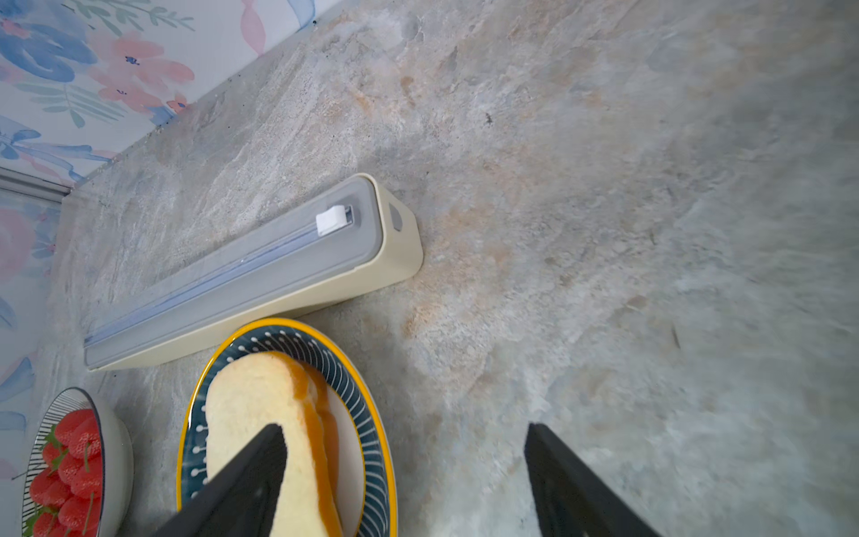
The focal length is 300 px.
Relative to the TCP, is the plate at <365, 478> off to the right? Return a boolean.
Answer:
False
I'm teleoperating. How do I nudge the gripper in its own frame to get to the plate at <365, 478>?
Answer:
Left by 3.1 centimetres, down by 11.4 centimetres and forward by 5.6 centimetres
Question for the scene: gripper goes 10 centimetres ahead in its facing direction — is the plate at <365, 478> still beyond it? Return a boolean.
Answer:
False
